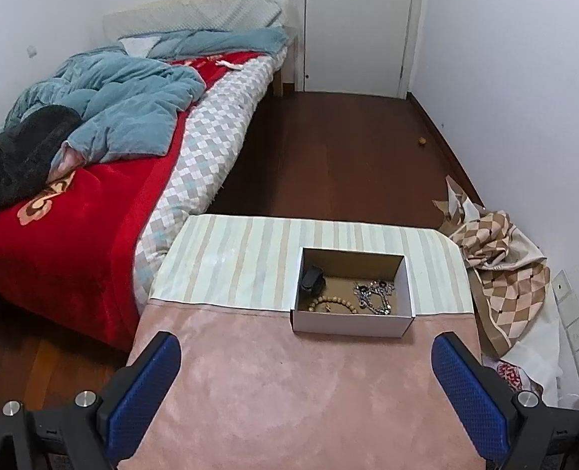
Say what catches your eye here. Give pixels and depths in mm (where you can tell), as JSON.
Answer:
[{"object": "counter", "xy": [302, 405], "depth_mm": 389}, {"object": "bed", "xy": [76, 204], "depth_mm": 615}, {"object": "white cardboard box", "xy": [352, 322], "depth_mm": 429}, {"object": "wooden bead bracelet", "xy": [333, 303]}, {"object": "striped cloth", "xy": [231, 263], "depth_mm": 570}, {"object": "pink cloth", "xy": [281, 429], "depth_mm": 363}]

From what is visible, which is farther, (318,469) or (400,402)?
(400,402)

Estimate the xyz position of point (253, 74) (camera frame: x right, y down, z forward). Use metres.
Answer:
(-0.177, -0.768, 1.318)

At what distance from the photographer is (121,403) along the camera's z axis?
0.068 m

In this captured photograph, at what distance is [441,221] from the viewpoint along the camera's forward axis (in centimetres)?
128.4

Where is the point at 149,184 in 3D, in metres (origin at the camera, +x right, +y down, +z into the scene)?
(-0.328, -0.120, 0.661)

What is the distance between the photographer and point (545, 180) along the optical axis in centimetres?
77.9

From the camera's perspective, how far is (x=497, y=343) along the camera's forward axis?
68.4 cm

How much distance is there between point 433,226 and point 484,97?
69.7cm

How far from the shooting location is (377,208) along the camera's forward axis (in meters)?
1.338

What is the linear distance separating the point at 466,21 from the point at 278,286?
5.539ft

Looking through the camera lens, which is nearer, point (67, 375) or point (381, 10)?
point (67, 375)

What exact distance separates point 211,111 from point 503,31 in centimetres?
126.9

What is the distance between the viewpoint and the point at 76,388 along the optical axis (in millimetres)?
746

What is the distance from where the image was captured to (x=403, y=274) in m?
0.472

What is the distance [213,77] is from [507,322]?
1456 millimetres

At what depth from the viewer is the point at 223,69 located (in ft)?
4.269

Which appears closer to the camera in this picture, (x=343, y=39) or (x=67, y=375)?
(x=67, y=375)
